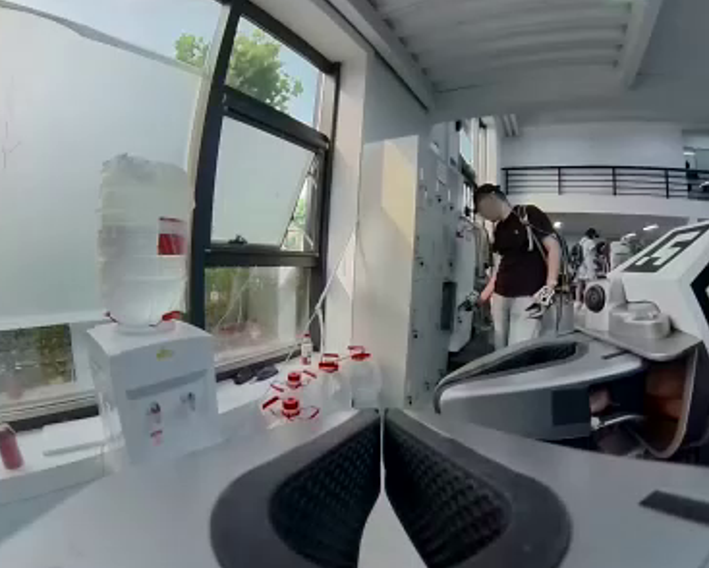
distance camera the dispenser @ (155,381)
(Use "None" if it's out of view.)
about 2 feet
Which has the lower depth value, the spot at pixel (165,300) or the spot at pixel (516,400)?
the spot at pixel (516,400)
